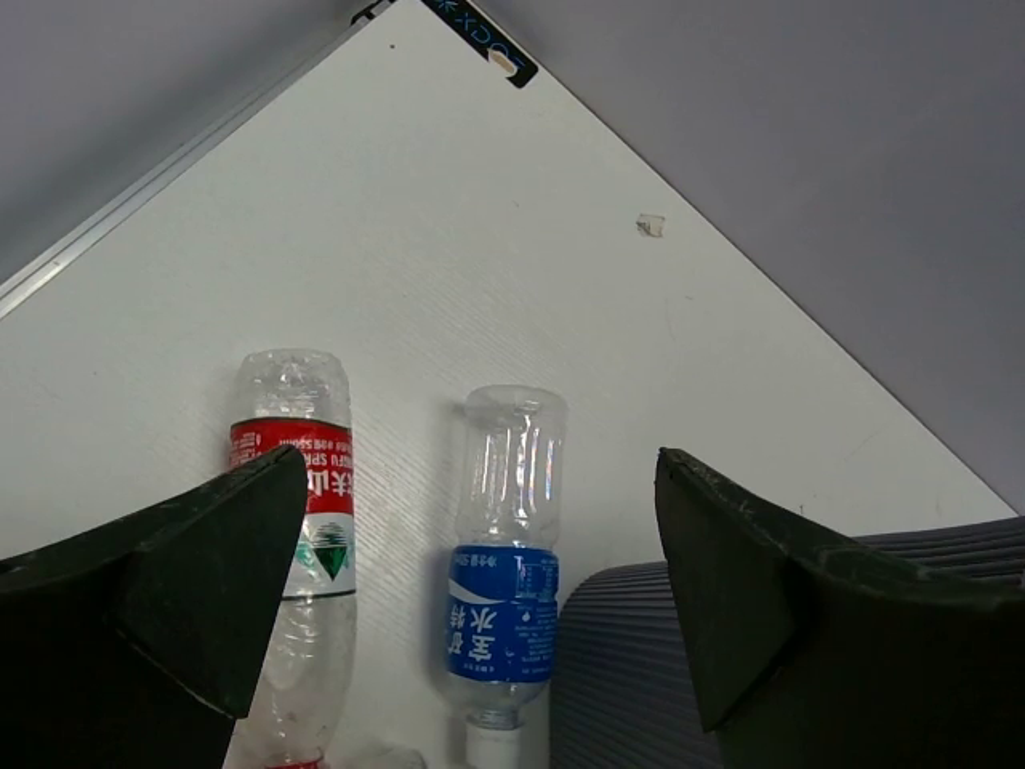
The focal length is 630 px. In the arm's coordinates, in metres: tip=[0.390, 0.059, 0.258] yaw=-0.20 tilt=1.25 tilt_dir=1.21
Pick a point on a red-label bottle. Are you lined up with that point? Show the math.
Red-label bottle: pixel (330, 537)
Where the gripper would land if lowered vertically: (331, 535)
Offset right in the picture ~ 0.000 m
Offset up in the picture ~ -0.001 m
Picture right, in the arm's axes = (cos(yaw), sin(yaw)) = (cos(-0.20), sin(-0.20)) = (0.980, -0.199)
Picture up, in the arm's axes = (-sin(yaw), cos(yaw)) = (0.199, 0.980)
Move = offset right * picture right + offset up * picture up = 0.000 * (0.980, -0.199) + (-0.001) * (0.199, 0.980) = (0.000, -0.001) m
Target = tip + move = (0.390, 0.059) + (0.000, -0.001) = (0.390, 0.058) m
Length of the move = sqrt(0.000**2 + (-0.001)**2) = 0.001 m
Lined up (within 0.02 m)? 0.001 < 0.02, so yes
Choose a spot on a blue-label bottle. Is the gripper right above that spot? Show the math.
Blue-label bottle: pixel (510, 545)
Where the gripper would land if lowered vertically: (331, 535)
Offset right in the picture ~ 0.098 m
Offset up in the picture ~ -0.001 m
Picture right, in the arm's axes = (cos(yaw), sin(yaw)) = (cos(-0.20), sin(-0.20)) = (0.980, -0.199)
Picture up, in the arm's axes = (-sin(yaw), cos(yaw)) = (0.199, 0.980)
Move = offset right * picture right + offset up * picture up = 0.098 * (0.980, -0.199) + (-0.001) * (0.199, 0.980) = (0.096, -0.020) m
Target = tip + move = (0.390, 0.059) + (0.096, -0.020) = (0.486, 0.039) m
Length of the move = sqrt(0.096**2 + (-0.020)**2) = 0.098 m
Lined up (within 0.02 m)? 0.098 >= 0.02, so no
